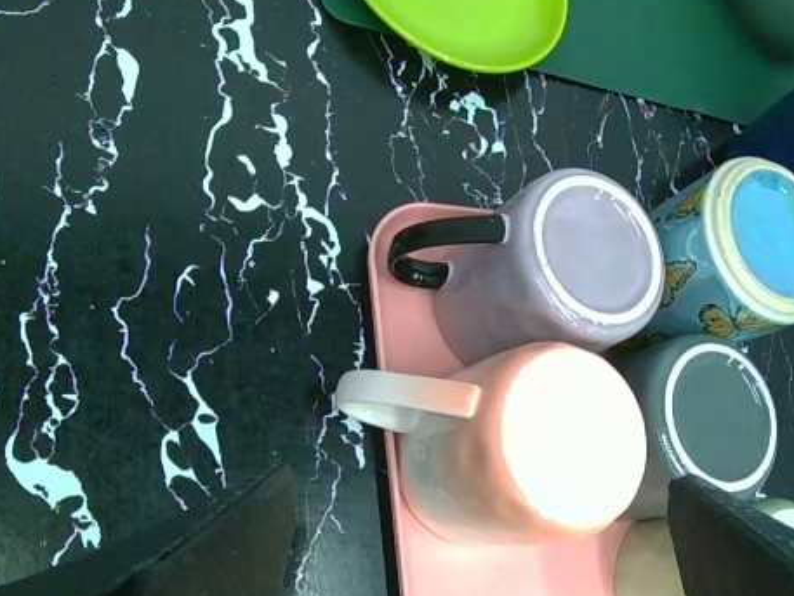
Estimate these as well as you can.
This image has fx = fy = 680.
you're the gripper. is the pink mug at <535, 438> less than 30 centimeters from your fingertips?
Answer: Yes.
